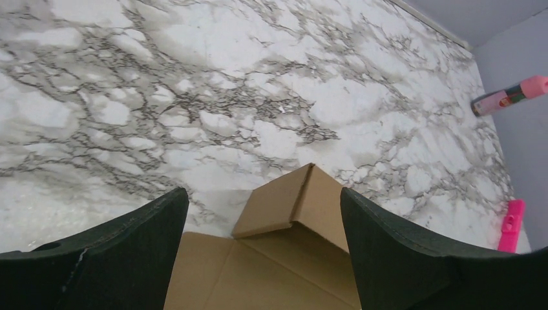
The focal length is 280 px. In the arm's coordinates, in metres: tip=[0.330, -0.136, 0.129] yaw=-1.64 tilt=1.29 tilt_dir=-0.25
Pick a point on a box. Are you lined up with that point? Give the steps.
Box: pixel (278, 269)
Going straight down, the gripper lands at: (195, 220)
Error right in the picture ≈ 0.086 m
Error up in the picture ≈ -0.040 m
Picture right, in the arm's axes = (cos(yaw), sin(yaw)) = (cos(-1.64), sin(-1.64)) = (-0.069, -0.998)
Picture up, in the arm's axes = (-sin(yaw), cos(yaw)) = (0.998, -0.069)
Move = error right × picture right + error up × picture up = 0.086 × (-0.069, -0.998) + (-0.040) × (0.998, -0.069) = (-0.046, -0.083) m
Goal = tip + move = (0.330, -0.136) + (-0.046, -0.083) = (0.284, -0.219) m
Length of the move = √((-0.046)² + (-0.083)²) = 0.095 m
Lined up (within 0.02 m)? 0.095 ≥ 0.02, so no
